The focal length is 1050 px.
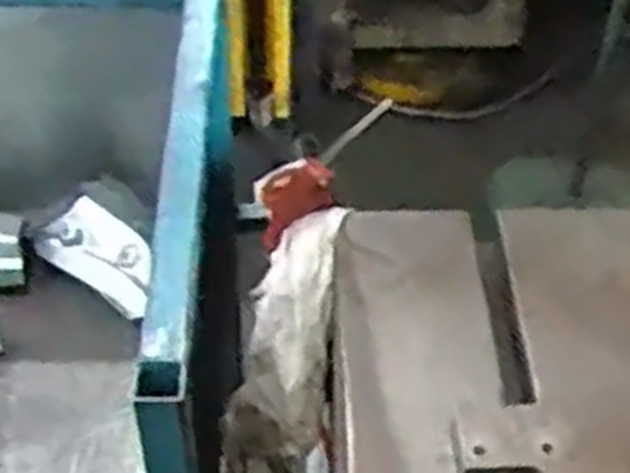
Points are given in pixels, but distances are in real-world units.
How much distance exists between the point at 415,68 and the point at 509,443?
213.3 centimetres

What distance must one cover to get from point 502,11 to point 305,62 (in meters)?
0.536

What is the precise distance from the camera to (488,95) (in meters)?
2.906

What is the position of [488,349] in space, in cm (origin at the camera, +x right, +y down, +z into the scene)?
(13.8, 9.0, 83.4)

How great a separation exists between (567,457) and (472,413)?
7.0cm

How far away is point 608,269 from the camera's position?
0.837m

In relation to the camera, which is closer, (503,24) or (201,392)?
(201,392)

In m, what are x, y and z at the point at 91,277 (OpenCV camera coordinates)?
(-0.286, 0.053, 1.350)

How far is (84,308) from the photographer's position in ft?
4.419

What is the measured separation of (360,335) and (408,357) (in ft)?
0.150

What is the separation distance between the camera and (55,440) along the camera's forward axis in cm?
123.8

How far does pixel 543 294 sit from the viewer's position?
0.845m

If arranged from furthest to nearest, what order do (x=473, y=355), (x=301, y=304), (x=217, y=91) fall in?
(x=217, y=91), (x=301, y=304), (x=473, y=355)

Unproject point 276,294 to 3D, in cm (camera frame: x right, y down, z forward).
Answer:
(-3.4, 5.0, 91.7)

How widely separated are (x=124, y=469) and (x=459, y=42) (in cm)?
177.8

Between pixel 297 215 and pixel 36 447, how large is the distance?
19.85 inches

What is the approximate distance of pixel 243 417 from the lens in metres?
0.962

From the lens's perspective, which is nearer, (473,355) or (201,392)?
(473,355)

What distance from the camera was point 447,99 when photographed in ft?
9.426

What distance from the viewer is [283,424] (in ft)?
3.085

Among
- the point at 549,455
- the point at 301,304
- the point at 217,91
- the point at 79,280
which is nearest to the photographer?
the point at 549,455

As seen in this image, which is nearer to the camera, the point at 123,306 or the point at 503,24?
the point at 123,306

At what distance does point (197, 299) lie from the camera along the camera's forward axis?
1307mm
